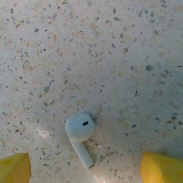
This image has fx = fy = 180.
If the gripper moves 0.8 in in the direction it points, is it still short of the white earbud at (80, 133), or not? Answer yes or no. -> No.
